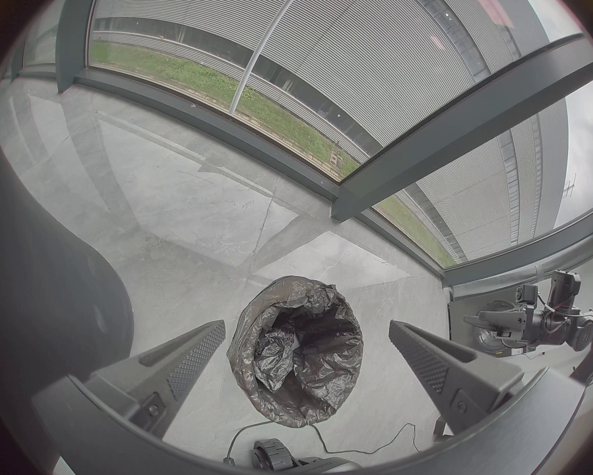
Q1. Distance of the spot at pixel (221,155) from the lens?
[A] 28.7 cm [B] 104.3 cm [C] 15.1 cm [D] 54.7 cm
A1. [D]

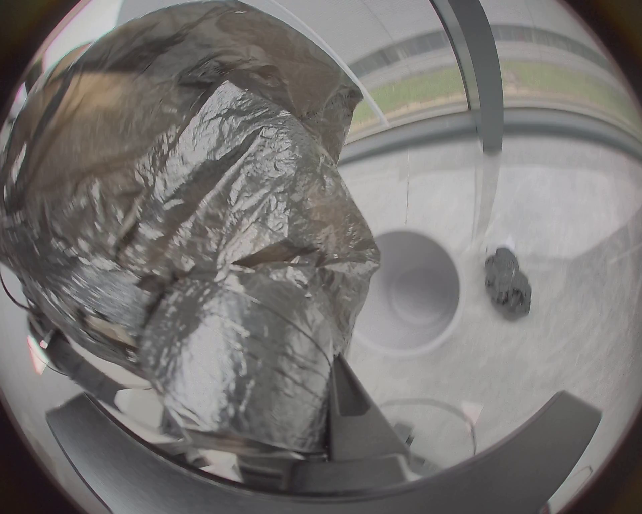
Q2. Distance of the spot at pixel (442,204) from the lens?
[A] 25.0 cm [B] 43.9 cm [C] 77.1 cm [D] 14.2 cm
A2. [B]

